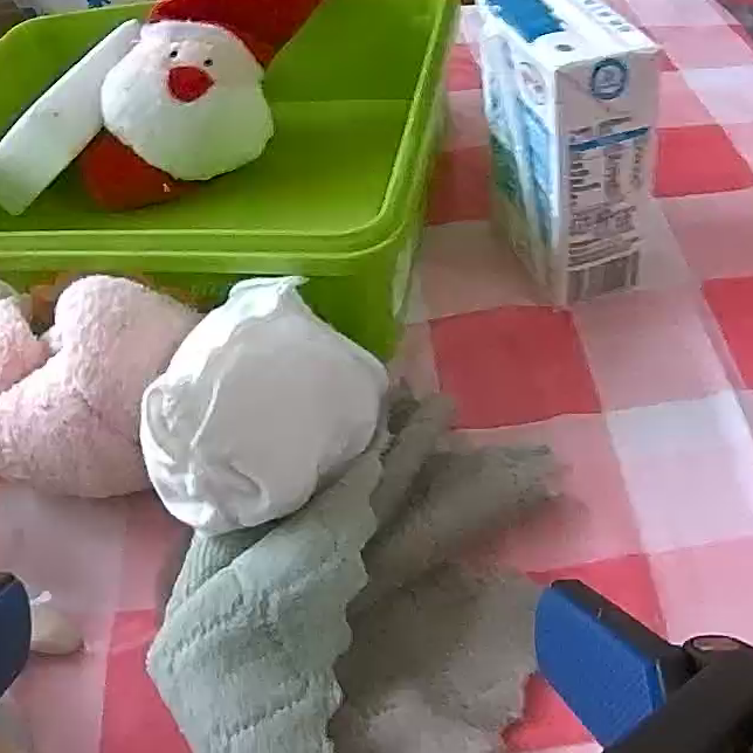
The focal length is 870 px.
Against the green towel @ (310, 628), in depth from the camera, the white sponge block @ (41, 137) is farther.
The white cloth ball, as compared with the milk carton @ (567, 137), is found further to the left in the image.
To place the Santa plush @ (187, 108) at the green towel @ (310, 628), the robot would have to move it horizontally to the right in the image.
